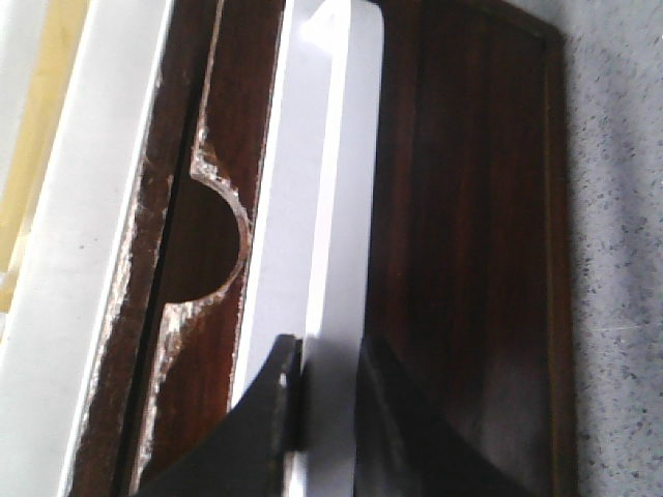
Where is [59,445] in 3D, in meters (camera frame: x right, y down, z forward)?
(-0.084, 0.068, 0.160)

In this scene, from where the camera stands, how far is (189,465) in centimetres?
6.6

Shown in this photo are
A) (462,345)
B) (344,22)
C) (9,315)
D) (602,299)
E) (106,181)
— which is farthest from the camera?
(602,299)

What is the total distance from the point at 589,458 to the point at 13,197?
0.843 ft

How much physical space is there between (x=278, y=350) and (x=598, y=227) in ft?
0.669

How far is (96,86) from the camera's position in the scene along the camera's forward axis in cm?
19.2

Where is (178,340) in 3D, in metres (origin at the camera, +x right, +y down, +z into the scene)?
(-0.052, 0.038, 0.173)

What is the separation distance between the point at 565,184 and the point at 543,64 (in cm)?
6.7

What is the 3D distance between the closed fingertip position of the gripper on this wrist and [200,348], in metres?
0.073

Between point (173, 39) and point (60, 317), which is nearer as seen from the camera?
point (60, 317)

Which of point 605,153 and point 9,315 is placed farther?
point 605,153

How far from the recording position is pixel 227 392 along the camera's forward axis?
17.3 centimetres

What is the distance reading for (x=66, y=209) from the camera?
177 millimetres

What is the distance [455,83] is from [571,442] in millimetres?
172

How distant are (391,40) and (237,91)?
7.8cm

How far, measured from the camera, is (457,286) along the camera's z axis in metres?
0.218

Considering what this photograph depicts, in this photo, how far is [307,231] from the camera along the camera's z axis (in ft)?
0.499

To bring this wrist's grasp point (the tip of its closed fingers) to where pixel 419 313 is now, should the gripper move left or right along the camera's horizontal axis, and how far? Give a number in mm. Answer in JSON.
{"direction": "right", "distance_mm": 36}

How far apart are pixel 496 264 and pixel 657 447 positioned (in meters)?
0.094

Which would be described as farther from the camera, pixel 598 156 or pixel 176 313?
pixel 598 156

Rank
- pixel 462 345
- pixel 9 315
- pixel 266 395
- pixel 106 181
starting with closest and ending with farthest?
1. pixel 266 395
2. pixel 9 315
3. pixel 106 181
4. pixel 462 345

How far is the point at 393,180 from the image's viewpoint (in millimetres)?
215

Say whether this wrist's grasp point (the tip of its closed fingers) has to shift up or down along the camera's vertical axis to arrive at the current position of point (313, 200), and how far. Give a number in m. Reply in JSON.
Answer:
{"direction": "up", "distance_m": 0.041}

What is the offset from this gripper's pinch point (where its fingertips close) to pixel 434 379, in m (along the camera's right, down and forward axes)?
(0.041, 0.027, 0.088)

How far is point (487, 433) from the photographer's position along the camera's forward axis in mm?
211

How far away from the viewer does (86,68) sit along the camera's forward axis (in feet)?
0.629

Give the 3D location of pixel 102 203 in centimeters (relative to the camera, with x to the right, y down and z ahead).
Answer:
(-8.2, -0.9, 18.2)
